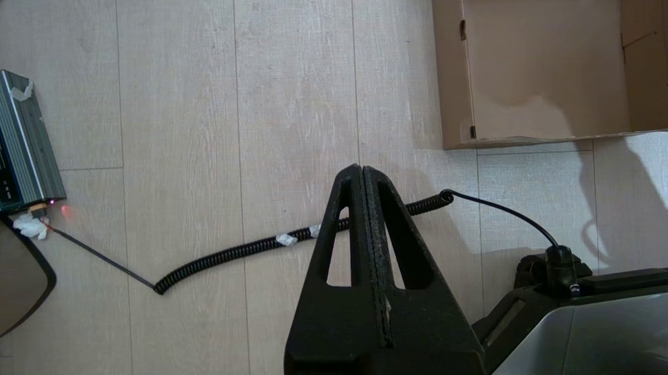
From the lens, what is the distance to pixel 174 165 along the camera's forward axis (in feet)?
2.100

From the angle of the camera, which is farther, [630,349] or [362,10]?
[362,10]

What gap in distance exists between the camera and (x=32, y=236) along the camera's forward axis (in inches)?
24.51

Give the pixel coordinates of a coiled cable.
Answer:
[251, 247]

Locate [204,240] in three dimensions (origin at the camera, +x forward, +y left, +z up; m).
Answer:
(0.637, 0.228, -0.094)

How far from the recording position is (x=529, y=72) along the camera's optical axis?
0.654 m

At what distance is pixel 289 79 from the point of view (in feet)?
2.137

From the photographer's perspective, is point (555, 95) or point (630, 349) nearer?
point (630, 349)

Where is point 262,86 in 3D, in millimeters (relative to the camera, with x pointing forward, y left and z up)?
(649, 128, 181)

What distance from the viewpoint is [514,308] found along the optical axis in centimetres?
43.6

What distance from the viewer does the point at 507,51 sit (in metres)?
0.654

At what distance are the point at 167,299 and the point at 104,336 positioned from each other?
0.427 feet

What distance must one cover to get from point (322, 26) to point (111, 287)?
59.9 cm

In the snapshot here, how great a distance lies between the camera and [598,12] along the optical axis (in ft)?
2.173

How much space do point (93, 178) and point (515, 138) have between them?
2.347 feet

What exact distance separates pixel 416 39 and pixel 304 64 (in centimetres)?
20.6

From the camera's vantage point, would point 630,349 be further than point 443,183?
No

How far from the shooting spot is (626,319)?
39.5 cm
